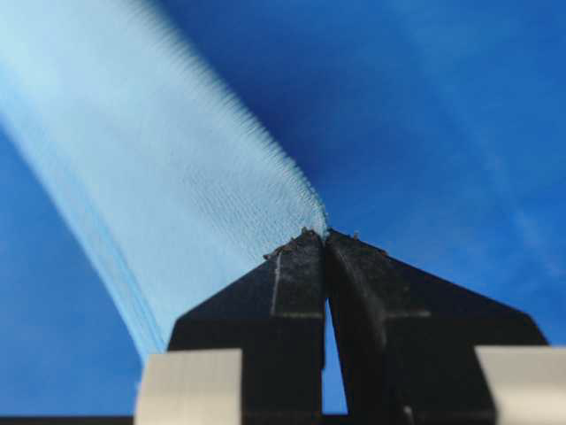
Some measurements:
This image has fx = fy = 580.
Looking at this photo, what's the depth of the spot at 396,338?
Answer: 8.8 centimetres
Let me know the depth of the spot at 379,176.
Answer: 28.2 centimetres
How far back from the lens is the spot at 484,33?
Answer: 28.9 centimetres
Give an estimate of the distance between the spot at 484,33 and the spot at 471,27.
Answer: 0.7 centimetres
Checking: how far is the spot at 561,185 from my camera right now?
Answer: 28.6 centimetres
